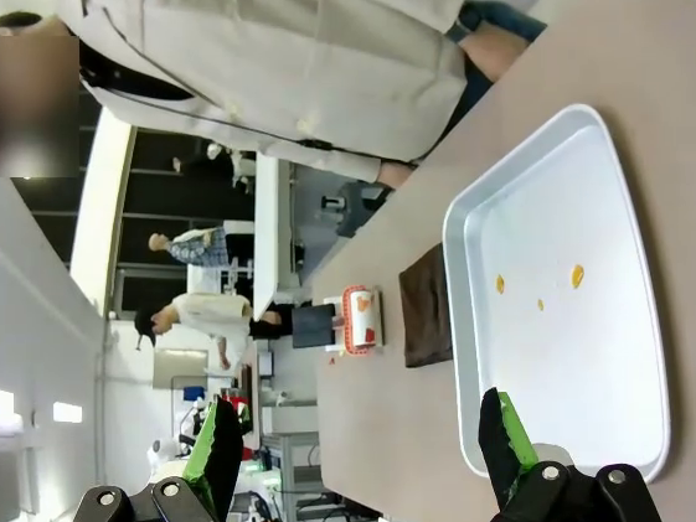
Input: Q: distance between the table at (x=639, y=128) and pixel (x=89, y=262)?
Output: about 558.4 centimetres
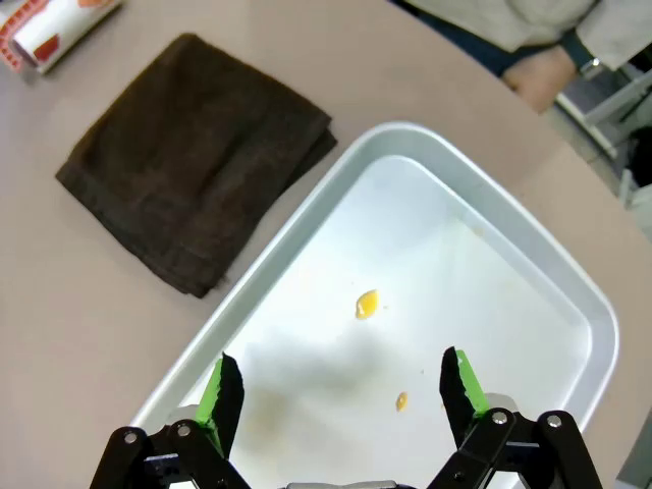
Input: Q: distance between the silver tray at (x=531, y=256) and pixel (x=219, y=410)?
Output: about 26.9 centimetres
